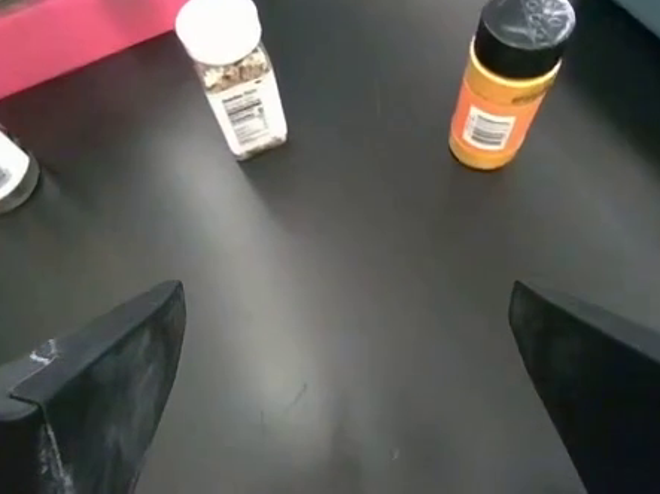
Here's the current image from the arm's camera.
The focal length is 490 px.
If this photo were mirrored horizontally, which would appear on the left, the white-lidded bagel seasoning jar seen at x=230, y=69 or the dark-lidded orange jar seen at x=505, y=73?
Answer: The dark-lidded orange jar.
Which way, right or left, is the wrong direction to pan the camera to centre the white-lidded bagel seasoning jar seen at x=230, y=69?
Answer: Right.
